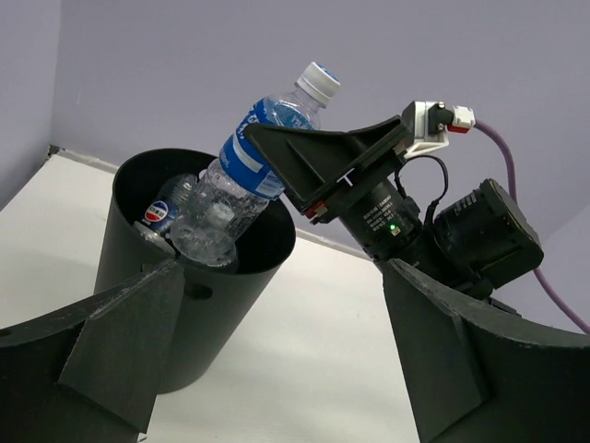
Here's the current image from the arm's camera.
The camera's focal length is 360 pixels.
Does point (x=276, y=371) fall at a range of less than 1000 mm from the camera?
Yes
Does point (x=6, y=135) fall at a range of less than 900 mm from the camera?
Yes
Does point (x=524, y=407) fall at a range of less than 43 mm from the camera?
No
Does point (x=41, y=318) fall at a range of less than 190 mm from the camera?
Yes
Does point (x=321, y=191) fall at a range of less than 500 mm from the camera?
Yes
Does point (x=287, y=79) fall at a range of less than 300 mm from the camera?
No
